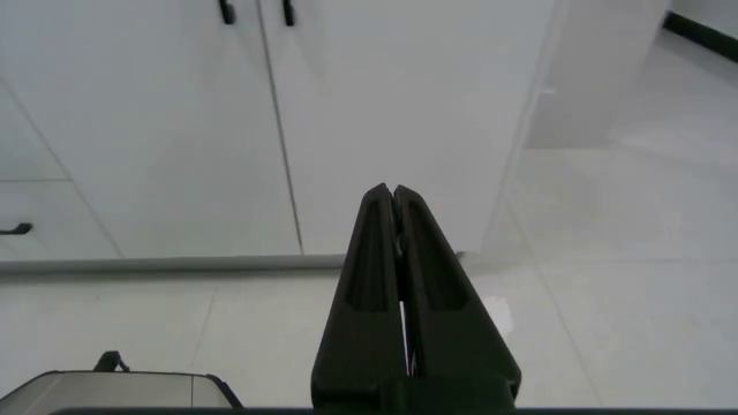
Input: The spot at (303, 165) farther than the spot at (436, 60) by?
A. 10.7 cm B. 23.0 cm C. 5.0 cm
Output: A
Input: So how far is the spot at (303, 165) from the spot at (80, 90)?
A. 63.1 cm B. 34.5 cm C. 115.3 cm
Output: B
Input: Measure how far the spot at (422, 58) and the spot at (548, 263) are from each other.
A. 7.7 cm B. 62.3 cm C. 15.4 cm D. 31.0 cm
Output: B
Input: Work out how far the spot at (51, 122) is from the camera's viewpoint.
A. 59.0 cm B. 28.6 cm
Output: A
